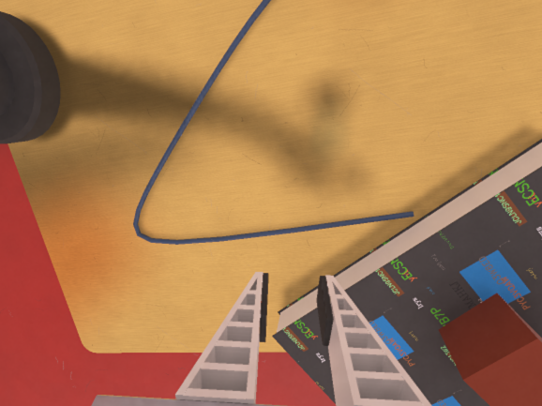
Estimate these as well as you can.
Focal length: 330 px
Which is nearest the camera out of the cube seen at column 505, row 361 and point column 52, row 360? The cube seen at column 505, row 361.
Where along the depth axis is point column 153, row 279, counting from the camera? 275 mm.
Say the depth of the book seen at column 453, row 278. 204 mm.
